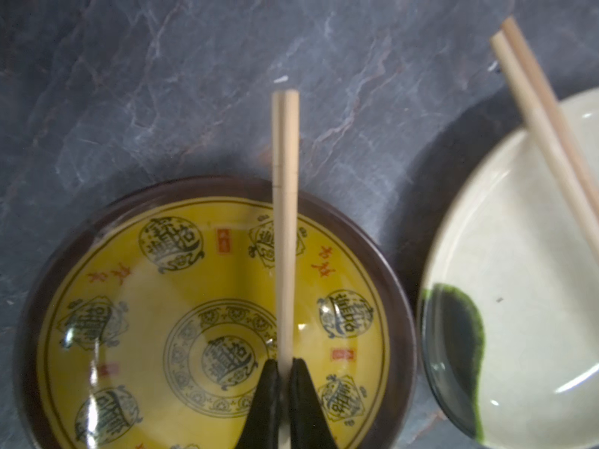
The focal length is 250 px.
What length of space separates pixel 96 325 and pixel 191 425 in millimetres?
59

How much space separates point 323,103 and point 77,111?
0.090m

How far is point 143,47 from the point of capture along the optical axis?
0.086 metres

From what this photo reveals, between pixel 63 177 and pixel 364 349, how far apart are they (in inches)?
5.41

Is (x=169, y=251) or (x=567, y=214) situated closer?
(x=169, y=251)

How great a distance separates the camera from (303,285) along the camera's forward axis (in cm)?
10.6

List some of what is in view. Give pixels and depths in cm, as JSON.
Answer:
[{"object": "yellow patterned plate", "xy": [144, 296], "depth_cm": 9.5}]

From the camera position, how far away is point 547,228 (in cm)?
11.8

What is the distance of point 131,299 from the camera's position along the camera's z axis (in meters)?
0.094

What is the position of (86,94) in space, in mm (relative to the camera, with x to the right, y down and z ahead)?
(-76, -44, 85)

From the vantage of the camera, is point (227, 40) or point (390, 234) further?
point (390, 234)

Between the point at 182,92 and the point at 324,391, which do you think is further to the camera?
the point at 324,391

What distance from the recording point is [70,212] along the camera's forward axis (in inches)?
3.58

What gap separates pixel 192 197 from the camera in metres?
0.083

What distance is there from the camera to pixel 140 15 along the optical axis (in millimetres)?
84

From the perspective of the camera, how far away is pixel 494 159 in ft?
0.304

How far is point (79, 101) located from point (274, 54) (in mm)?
72

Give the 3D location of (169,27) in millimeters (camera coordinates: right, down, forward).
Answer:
(-46, -65, 86)
